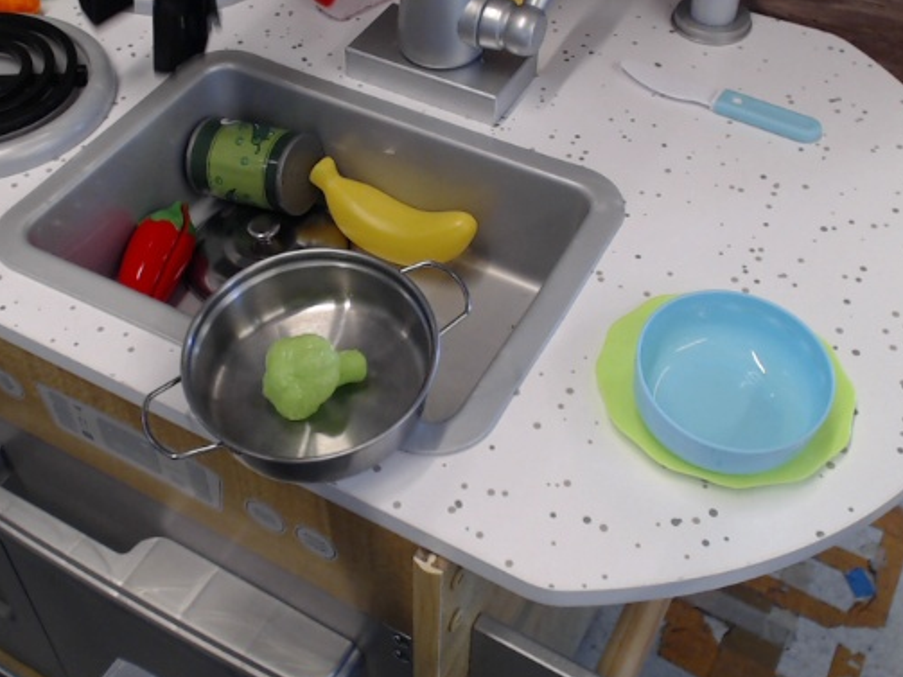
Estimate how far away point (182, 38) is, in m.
0.52
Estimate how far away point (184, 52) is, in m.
0.54
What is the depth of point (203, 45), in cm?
54.0
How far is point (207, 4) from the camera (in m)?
0.50
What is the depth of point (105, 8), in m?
0.56
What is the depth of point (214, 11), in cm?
50.5
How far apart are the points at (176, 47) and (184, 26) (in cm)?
1.2
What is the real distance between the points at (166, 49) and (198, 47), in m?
0.03
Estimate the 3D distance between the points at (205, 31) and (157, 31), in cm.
2.6
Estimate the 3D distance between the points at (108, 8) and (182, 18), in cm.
7.5
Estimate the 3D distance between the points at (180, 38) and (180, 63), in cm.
2.9
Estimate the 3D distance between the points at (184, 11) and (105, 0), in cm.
7.4
